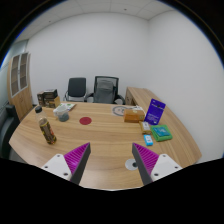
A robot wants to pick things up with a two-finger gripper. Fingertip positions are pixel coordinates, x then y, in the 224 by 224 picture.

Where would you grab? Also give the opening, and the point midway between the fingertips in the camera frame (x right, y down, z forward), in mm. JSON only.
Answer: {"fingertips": [[141, 140], [153, 140]], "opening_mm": 83, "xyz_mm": [223, 183, 503]}

